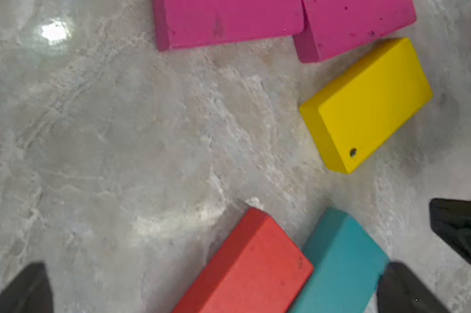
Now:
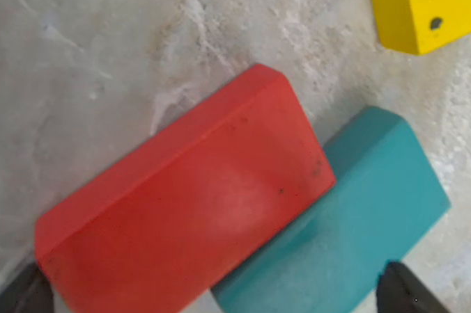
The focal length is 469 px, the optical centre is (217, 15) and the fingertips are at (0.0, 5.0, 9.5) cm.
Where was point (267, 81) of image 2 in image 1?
[261, 220]
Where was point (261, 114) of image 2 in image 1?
[261, 241]
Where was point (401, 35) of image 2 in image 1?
[335, 163]
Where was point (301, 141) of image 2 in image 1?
[288, 250]
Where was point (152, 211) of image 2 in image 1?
out of view
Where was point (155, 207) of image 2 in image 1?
out of view
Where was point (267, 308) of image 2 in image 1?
out of view
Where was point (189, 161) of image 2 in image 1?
[228, 281]
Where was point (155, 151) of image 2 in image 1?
[208, 278]
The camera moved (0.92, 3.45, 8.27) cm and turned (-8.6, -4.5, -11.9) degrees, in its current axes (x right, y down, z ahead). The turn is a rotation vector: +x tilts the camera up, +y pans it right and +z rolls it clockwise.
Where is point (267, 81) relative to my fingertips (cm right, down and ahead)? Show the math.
In image 1: (261, 220)
Lens distortion: small, but non-square pixels can throw off triangulation
Depth by eye ~ 10.3 cm
Right of the camera = (x - centre x) * depth / focal length = (267 - 217) * 10.3 / 469 = 1.1 cm
Down from the camera = (y - centre y) * depth / focal length = (81 - 15) * 10.3 / 469 = 1.4 cm
From the fingertips = (right, down, depth) - fingertips = (1.1, 1.4, 10.3) - (0.0, 5.0, 9.5) = (1.1, -3.6, 0.8) cm
Between the fingers? no
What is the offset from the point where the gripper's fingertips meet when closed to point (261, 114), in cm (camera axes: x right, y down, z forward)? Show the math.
In image 1: (261, 241)
Lens distortion: small, but non-square pixels can throw off triangulation
Depth by eye ~ 10.2 cm
Right of the camera ~ 1.0 cm
Down from the camera ~ 2.0 cm
From the fingertips = (right, down, depth) - fingertips = (1.0, 2.0, 10.2) - (0.0, 5.0, 9.5) = (1.0, -3.0, 0.7) cm
Between the fingers? no
